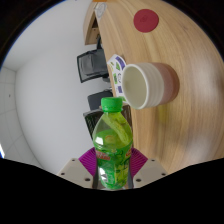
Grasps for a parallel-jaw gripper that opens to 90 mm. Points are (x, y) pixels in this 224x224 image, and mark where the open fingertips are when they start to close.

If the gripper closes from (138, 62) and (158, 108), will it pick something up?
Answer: Yes

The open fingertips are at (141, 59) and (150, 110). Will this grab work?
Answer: Yes

